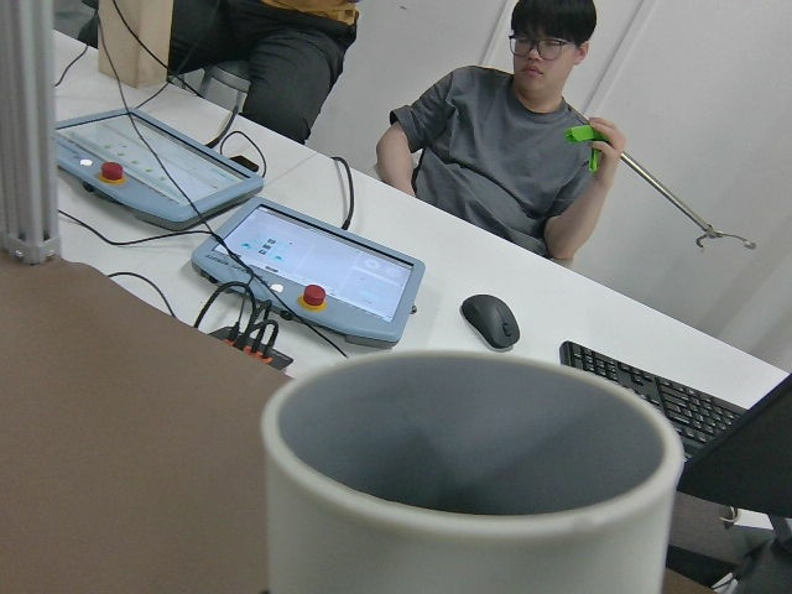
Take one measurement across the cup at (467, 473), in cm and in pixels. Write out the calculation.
Real size: about 7.4 cm
Opposite edges: (266, 473), (680, 473)
Size in the image = 680 - 266 = 414 px
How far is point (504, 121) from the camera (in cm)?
144.4
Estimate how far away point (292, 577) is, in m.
0.098
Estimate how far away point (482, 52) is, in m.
2.140
